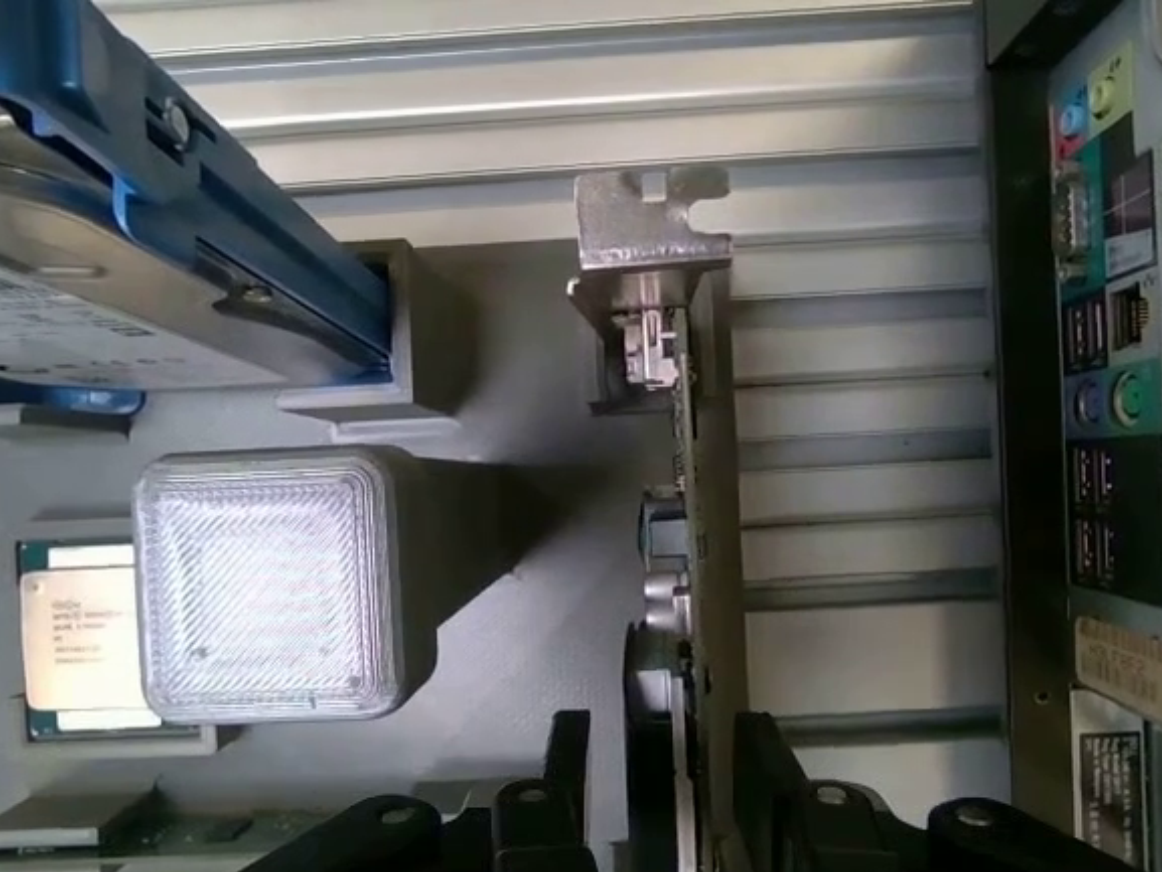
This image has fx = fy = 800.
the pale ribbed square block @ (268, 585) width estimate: 2.7 centimetres
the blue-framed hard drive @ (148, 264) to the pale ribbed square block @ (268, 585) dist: 5.7 centimetres
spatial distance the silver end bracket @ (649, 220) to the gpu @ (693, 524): 6.2 centimetres
